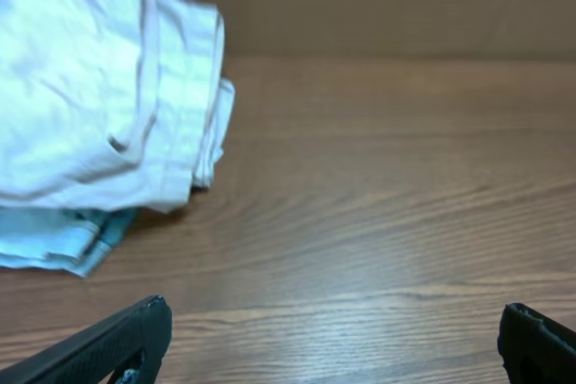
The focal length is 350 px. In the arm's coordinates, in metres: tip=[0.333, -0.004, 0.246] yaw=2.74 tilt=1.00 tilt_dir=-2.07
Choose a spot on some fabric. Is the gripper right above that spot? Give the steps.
Fabric: at (112, 97)
Going straight down, the gripper lands at: (291, 374)
Gap right in the picture ~ -0.195 m
Gap up in the picture ~ 0.228 m
Picture right, in the arm's axes = (cos(yaw), sin(yaw)) = (cos(2.74), sin(2.74)) = (-0.920, 0.391)
Picture up, in the arm's axes = (-sin(yaw), cos(yaw)) = (-0.391, -0.920)
Move = gap right * picture right + gap up * picture up = -0.195 * (-0.920, 0.391) + 0.228 * (-0.391, -0.920) = (0.090, -0.286) m
New position = tip + move = (0.333, -0.004) + (0.090, -0.286) = (0.423, -0.290) m
Length of the move = sqrt(0.090**2 + (-0.286)**2) = 0.300 m
Lined up (within 0.02 m)? 0.300 >= 0.02, so no
